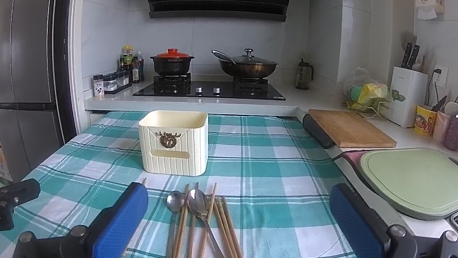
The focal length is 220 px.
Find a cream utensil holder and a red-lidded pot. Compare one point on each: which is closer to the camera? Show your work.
Cream utensil holder: at (173, 138), depth ≈ 47.8 cm
Red-lidded pot: at (173, 61), depth ≈ 110.3 cm
Comparison: 47.8 < 110.3
Answer: cream utensil holder
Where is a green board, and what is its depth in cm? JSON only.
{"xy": [421, 183], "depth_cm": 34.6}
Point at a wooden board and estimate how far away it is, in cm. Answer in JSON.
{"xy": [348, 130], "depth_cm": 63.8}
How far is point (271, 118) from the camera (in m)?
0.940
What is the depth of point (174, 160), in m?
0.499
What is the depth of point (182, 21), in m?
1.352
